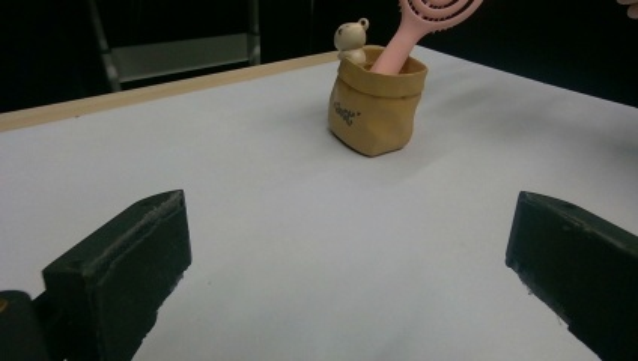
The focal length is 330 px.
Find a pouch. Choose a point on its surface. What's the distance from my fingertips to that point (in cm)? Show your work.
Where the fingertips would meet: at (346, 202), depth ≈ 11.4 cm
Pouch: at (375, 98), depth ≈ 26.6 cm
Ahead = object depth − fingertip depth = 26.6 − 11.4 = 15.2 cm
Right of the fingertips ≈ 3.6 cm
Down from the fingertips ≈ -7.4 cm
Straight-line distance = √(ahead² + right² + down²) = √(15.2² + 3.6² + (-7.4)²) = 17.3 cm
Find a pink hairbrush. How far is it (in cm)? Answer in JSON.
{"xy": [428, 17], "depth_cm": 27.8}
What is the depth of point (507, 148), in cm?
34.0
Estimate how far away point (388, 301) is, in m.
0.183
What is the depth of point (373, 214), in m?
0.240
